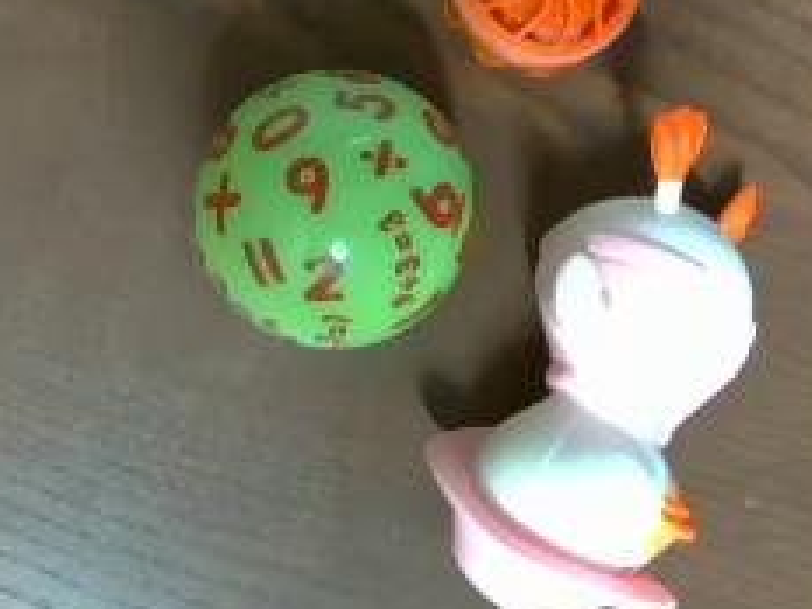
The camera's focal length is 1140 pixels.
For the green ball-like toy, the width is 61 millimeters.
The picture puts the green ball-like toy at a depth of 242 millimeters.
